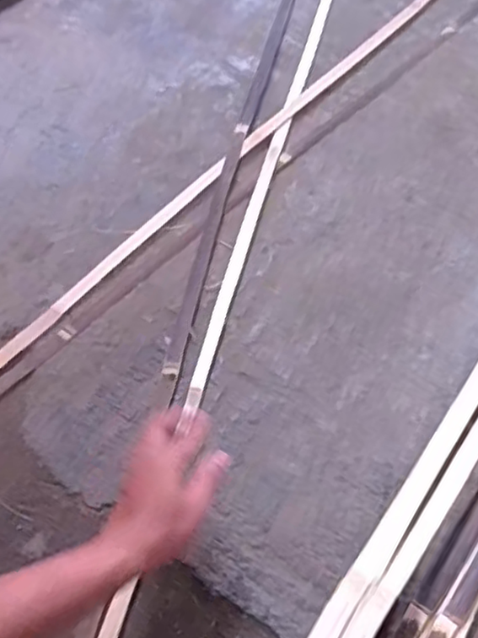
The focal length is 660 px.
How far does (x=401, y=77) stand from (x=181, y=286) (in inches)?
20.25

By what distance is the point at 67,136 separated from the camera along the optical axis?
98.8 centimetres

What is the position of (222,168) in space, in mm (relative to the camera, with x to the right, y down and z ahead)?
(-25, -207, 923)

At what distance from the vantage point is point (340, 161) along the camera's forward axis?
95.3cm

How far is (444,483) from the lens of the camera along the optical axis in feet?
2.070

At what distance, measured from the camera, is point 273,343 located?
31.06 inches

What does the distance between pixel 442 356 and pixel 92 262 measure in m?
0.450

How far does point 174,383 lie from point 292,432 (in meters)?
0.144

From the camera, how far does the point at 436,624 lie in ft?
1.952

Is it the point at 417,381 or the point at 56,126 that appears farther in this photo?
the point at 56,126

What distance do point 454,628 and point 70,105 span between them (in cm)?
87.1

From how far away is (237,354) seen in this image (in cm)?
77.9

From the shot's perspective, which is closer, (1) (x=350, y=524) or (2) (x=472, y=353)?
(1) (x=350, y=524)

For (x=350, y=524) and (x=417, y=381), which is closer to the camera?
(x=350, y=524)

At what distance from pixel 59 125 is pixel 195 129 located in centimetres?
20.9

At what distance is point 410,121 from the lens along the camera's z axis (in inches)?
39.36

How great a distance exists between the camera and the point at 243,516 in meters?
0.672

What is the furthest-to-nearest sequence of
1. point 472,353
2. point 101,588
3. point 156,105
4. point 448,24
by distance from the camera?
1. point 448,24
2. point 156,105
3. point 472,353
4. point 101,588

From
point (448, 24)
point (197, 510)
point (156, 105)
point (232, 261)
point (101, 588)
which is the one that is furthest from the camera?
point (448, 24)

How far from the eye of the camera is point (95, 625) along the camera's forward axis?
0.603 metres

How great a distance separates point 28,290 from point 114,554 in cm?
43.8

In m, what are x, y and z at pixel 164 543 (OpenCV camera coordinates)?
(-0.059, 0.177, 0.507)

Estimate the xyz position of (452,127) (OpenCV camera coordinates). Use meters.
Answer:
(0.309, -0.276, 0.993)
